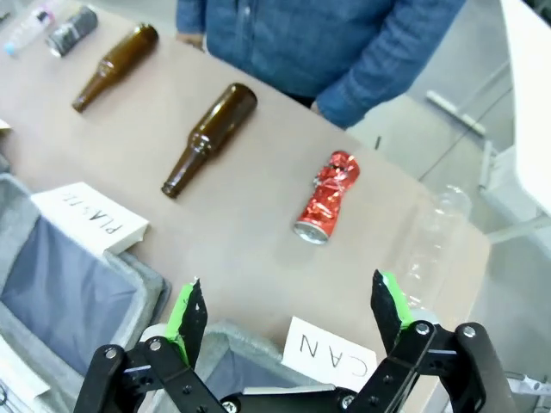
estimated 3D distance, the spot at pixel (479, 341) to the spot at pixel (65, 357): 41.1 centimeters
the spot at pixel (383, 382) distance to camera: 7.4 centimeters
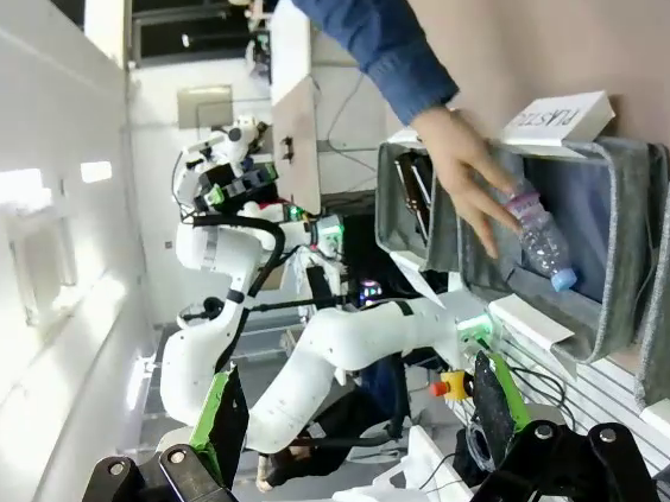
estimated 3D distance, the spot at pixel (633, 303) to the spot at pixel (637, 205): 9.2 centimeters
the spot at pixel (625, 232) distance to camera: 31.2 centimeters
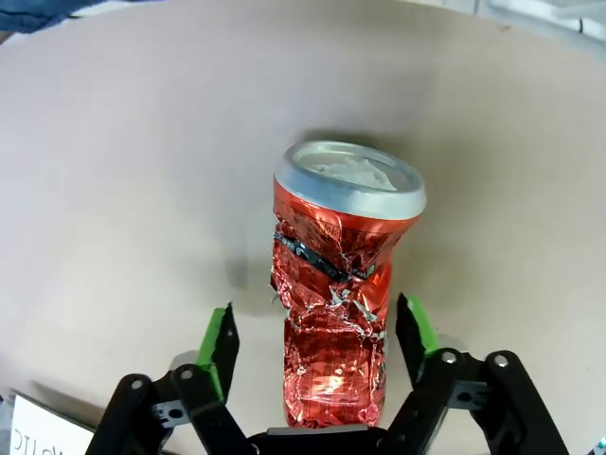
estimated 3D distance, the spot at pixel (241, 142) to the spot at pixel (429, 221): 8.2 centimeters
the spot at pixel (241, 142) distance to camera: 13.6 centimeters
